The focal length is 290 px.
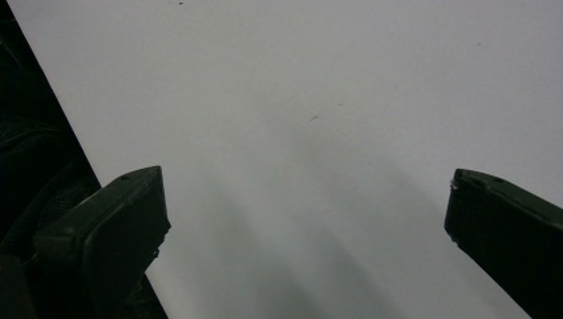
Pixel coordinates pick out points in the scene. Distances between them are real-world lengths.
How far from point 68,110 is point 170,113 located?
0.07 m

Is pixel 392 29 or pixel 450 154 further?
pixel 392 29

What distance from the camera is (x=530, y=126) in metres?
0.17

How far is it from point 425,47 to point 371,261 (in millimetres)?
152

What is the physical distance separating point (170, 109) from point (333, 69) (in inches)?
4.29

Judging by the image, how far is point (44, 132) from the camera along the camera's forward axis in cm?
22.2

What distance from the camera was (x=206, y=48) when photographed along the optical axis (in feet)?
0.68

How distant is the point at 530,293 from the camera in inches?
2.69

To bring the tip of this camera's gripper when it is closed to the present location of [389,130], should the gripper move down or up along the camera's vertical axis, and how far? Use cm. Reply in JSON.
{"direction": "up", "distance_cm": 2.3}

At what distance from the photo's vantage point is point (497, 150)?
0.523 ft

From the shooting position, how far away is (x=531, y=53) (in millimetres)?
192

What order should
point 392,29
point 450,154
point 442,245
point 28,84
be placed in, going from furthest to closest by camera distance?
point 28,84 → point 392,29 → point 450,154 → point 442,245

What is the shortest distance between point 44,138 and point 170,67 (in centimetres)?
11.6

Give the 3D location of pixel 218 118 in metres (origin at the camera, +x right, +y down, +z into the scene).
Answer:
(-0.038, -0.024, 0.176)

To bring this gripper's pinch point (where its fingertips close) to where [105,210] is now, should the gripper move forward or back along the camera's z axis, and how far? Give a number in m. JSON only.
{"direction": "back", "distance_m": 0.049}

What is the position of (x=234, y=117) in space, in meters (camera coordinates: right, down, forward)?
(-0.028, -0.025, 0.176)

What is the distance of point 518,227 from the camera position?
0.225 ft

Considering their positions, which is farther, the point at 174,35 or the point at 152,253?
the point at 174,35

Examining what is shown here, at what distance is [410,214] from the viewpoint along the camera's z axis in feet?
0.47

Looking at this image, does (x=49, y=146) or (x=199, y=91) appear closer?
(x=199, y=91)

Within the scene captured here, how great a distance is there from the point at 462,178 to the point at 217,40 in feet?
0.61

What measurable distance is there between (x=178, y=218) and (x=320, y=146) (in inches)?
3.37

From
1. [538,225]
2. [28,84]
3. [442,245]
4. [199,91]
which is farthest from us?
[28,84]

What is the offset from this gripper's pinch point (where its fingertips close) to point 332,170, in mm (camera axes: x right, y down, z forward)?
(19, 0, 45)

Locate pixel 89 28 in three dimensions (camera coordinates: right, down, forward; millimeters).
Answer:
(-149, -101, 223)

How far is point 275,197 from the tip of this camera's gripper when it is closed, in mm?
43

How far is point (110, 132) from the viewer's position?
0.17m
